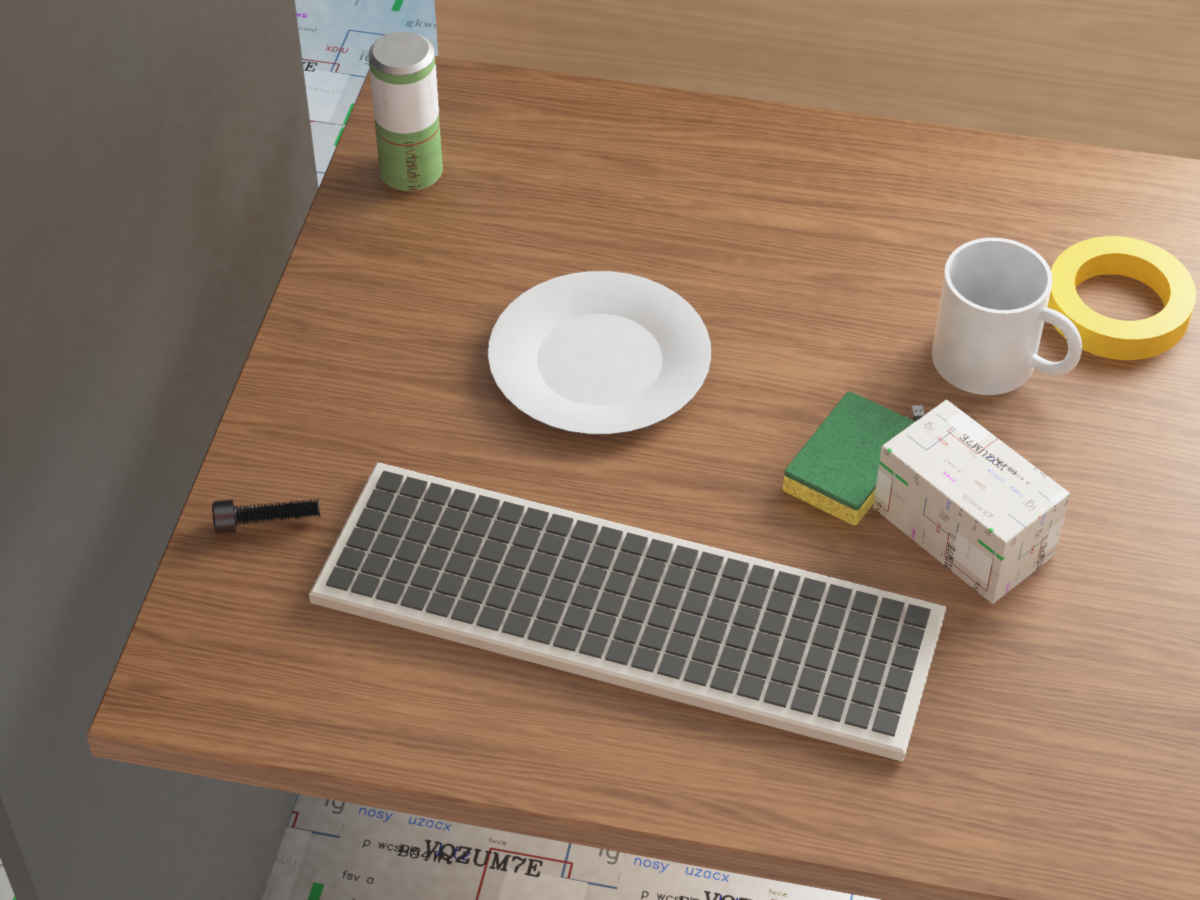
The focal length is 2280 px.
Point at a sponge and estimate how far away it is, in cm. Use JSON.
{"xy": [844, 458], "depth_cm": 169.1}
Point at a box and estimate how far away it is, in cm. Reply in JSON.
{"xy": [970, 500], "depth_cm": 160.4}
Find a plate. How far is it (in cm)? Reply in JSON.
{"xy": [599, 352], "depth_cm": 178.9}
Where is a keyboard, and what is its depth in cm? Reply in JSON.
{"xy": [635, 609], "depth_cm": 160.9}
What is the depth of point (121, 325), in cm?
172.6
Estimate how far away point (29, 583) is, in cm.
162.4
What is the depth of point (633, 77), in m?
2.288
